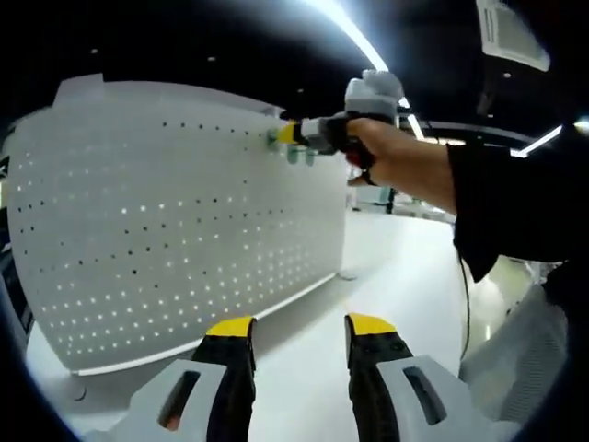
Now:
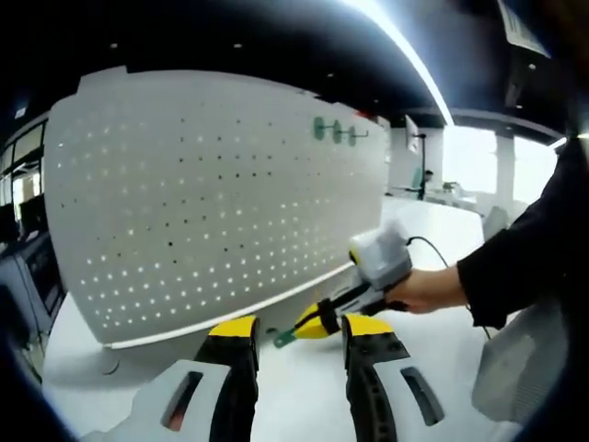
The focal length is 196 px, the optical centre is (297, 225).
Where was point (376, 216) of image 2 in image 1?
[341, 235]
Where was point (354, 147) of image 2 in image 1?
[319, 166]
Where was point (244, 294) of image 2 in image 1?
[200, 325]
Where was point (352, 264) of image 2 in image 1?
[316, 288]
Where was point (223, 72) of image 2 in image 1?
[195, 85]
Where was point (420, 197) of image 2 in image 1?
[388, 211]
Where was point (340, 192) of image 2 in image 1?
[298, 215]
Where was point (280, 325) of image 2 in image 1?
hidden
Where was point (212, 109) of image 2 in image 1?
[157, 129]
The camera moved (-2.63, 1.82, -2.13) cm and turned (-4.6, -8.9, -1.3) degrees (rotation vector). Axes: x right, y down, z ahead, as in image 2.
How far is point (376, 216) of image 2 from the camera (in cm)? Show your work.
In image 1: (341, 235)
Lens distortion: small
With the camera's turn undone = (341, 235) rotated by (4.6, 8.9, 1.3) degrees = (374, 221)
Parallax in y = 221 - 216 = 5 px, too small to triangulate
Depth: about 52.4 cm
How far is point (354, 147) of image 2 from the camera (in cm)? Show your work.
In image 1: (319, 166)
Lens distortion: too large to triangulate
Depth: about 39.6 cm
